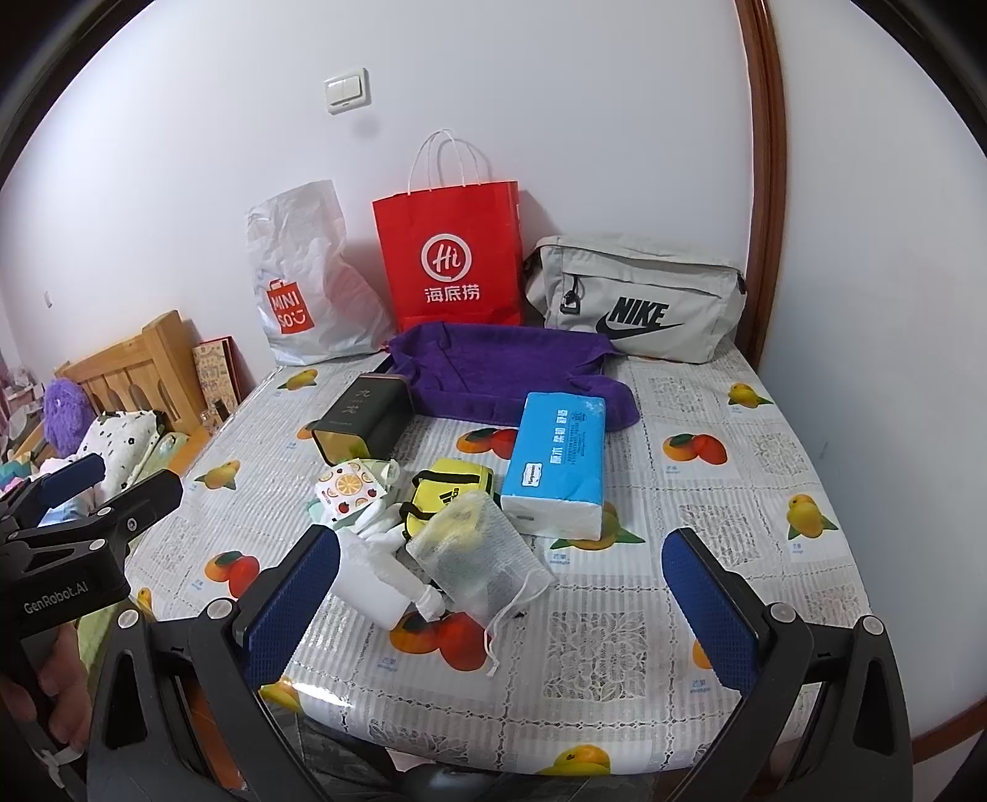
the spot where the blue tissue pack at [553, 485] is: what camera-relative move (left/right, up/down, forward/back) gets the purple cloth basket at [467, 371] there? (Unit: mm)
right by 96 mm / down by 131 mm / back by 266 mm

Quick check: is the blue tissue pack too wide for fingers that open to 120 mm? Reply YES or NO.
NO

To get to the purple cloth basket at [467, 371], which way along the depth axis does the yellow pouch move, closer to the camera or farther from it?
farther

